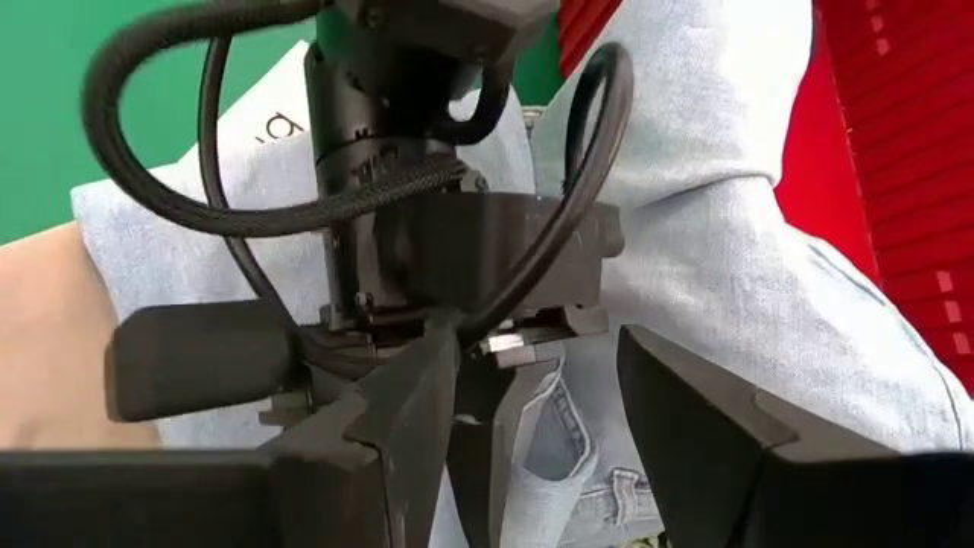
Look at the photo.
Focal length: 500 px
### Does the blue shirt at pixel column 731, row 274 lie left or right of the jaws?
Right

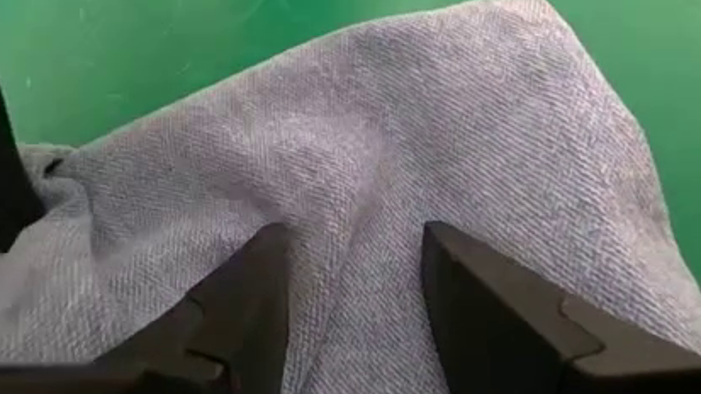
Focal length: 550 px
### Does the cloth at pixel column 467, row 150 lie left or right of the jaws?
Right

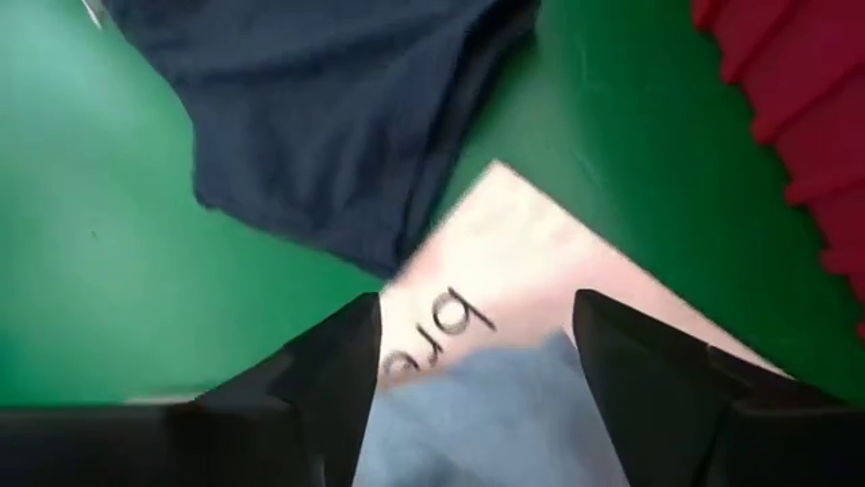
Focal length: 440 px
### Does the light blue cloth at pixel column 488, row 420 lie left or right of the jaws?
Right

